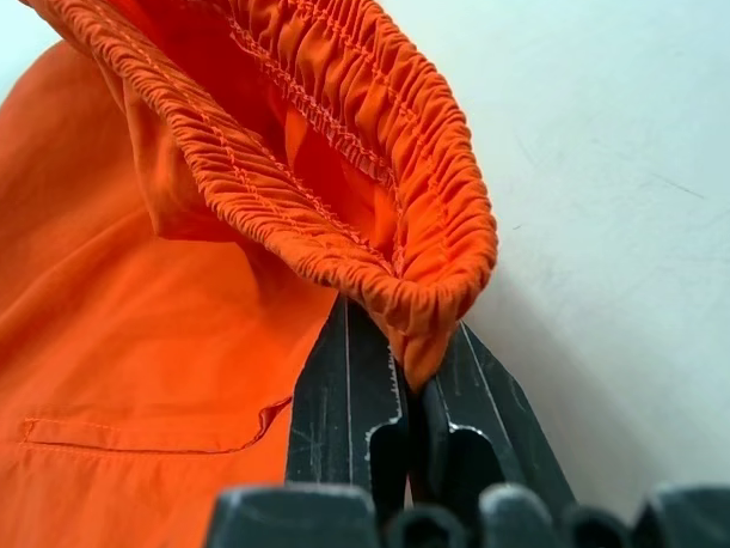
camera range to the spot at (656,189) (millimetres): 177
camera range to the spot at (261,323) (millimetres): 158
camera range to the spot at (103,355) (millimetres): 159
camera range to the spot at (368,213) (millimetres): 104
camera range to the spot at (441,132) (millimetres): 78
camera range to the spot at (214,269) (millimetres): 170
